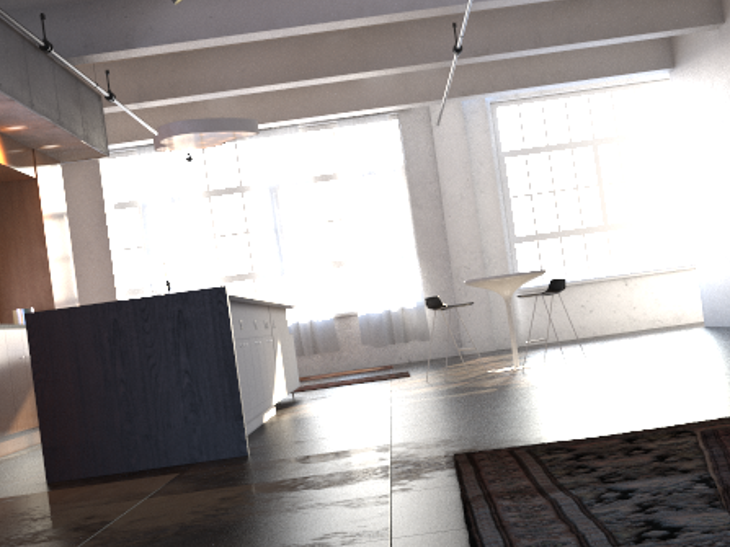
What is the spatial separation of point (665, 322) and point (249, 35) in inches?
415

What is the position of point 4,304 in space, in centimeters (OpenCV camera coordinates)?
(-340, 29, 1369)

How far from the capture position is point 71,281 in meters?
14.5

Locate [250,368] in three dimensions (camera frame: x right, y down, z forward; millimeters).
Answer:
(-794, 660, 10080)

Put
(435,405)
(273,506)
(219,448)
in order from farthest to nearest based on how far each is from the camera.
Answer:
(435,405) → (219,448) → (273,506)

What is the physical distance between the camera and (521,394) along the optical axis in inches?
402

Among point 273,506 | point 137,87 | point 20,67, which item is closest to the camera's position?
point 273,506

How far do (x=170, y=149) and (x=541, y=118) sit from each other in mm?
9001

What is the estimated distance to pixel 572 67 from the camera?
19.2 m

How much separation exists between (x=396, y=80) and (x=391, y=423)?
1073 centimetres

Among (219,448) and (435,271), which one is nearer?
(219,448)

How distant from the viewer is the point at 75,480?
7997mm

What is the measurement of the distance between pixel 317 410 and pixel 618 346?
5766 millimetres

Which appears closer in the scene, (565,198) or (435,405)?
(435,405)

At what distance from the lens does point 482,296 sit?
21.7 meters

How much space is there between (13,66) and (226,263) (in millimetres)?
10833

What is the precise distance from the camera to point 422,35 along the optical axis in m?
16.3

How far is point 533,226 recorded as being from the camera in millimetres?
22135

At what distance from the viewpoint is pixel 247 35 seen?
44.4 ft

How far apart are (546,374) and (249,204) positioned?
1032cm

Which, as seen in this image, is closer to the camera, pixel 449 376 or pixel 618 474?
pixel 618 474

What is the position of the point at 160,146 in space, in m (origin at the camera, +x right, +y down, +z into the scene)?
(-2.01, -1.26, 14.33)

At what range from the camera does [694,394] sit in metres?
8.04
